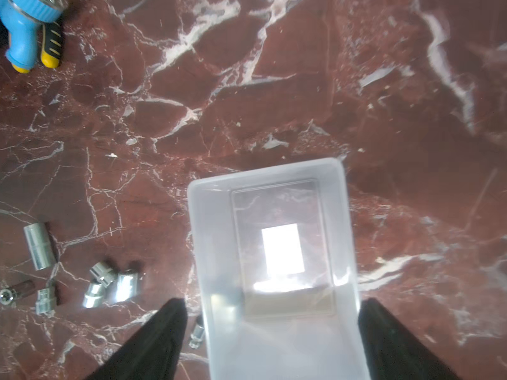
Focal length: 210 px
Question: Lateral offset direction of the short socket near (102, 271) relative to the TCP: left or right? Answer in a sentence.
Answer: Relative to my fingers, the short socket near (102, 271) is on my left.

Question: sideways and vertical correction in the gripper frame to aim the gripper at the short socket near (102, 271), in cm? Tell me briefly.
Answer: Go 18.1cm left and 8.8cm down.

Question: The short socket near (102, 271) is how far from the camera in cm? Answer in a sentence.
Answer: From the viewpoint of this photo, the short socket near (102, 271) is 22.8cm away.

